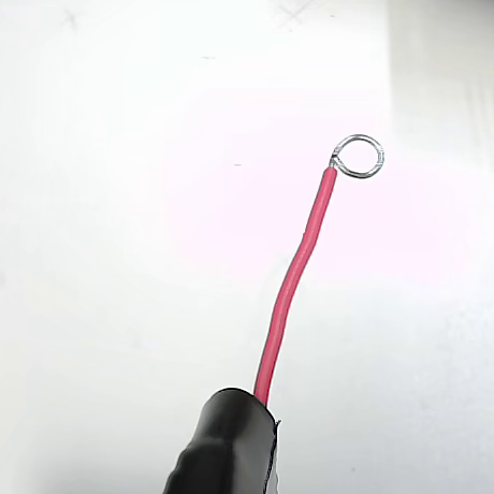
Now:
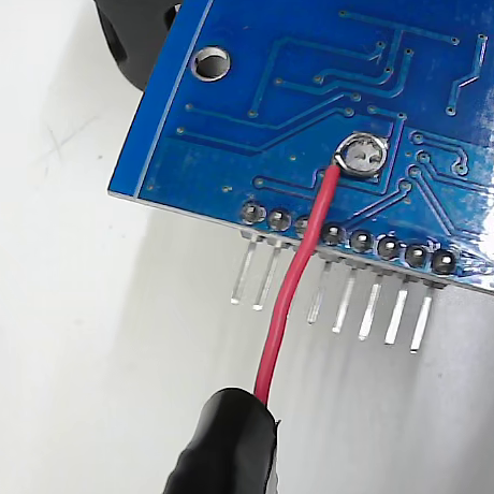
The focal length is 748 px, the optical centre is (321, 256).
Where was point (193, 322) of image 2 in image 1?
[432, 95]
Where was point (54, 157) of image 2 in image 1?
[282, 22]
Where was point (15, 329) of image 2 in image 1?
[286, 128]
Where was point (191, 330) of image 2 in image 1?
[433, 100]
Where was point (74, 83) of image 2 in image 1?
out of view
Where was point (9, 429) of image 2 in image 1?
[299, 199]
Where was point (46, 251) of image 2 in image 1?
[298, 75]
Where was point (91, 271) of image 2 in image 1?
[342, 79]
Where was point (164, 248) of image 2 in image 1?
[394, 58]
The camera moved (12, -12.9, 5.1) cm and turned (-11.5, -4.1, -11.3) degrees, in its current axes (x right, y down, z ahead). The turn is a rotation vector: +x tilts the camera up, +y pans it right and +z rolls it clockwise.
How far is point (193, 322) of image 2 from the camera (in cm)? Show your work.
Same point in image 1: (432, 95)
Lens distortion: too large to triangulate
Estimated depth ≈ 21.8 cm
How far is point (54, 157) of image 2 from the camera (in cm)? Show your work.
Same point in image 1: (282, 22)
Lens distortion: too large to triangulate
Estimated depth ≈ 23.3 cm
